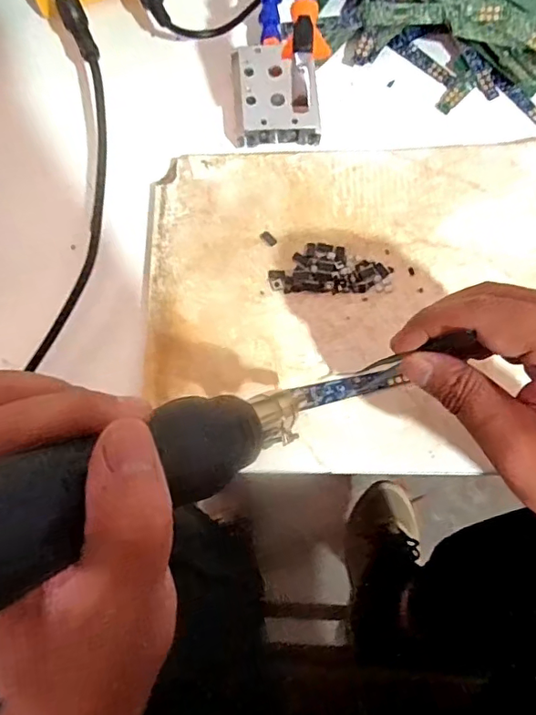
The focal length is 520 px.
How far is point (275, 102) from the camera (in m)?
0.352
